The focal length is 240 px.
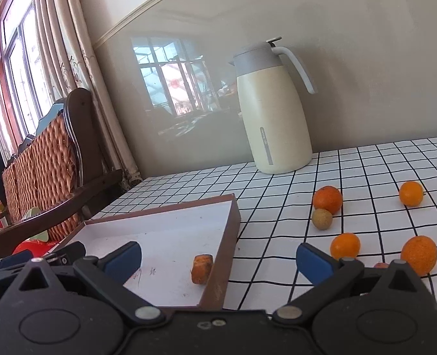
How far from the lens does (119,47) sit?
692 millimetres

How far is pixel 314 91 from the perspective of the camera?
41.2cm

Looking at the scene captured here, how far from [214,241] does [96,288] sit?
27.5 centimetres

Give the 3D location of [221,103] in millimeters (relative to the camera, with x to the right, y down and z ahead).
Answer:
(8, -199, 632)

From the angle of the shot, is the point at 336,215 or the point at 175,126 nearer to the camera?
the point at 336,215

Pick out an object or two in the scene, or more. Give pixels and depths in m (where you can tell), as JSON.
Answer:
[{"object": "small tan fruit", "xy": [322, 219], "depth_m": 0.271}, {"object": "box", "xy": [230, 227]}, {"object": "cream jug", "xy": [272, 114], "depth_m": 0.449}]

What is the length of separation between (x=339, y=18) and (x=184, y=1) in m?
0.412

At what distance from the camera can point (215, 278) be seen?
21.4 cm

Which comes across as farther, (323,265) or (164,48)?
(164,48)

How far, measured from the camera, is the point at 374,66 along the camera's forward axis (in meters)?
0.420

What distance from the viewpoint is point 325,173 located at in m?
0.425

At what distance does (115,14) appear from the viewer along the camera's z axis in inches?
25.95

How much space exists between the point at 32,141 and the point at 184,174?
0.873 meters

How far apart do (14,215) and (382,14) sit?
224.4cm

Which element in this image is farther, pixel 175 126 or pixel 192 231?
pixel 175 126

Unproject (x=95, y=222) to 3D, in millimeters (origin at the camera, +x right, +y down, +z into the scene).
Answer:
(-253, 89, 443)

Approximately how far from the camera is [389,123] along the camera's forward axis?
17.85 inches

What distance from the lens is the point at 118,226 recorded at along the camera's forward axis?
42.6 centimetres
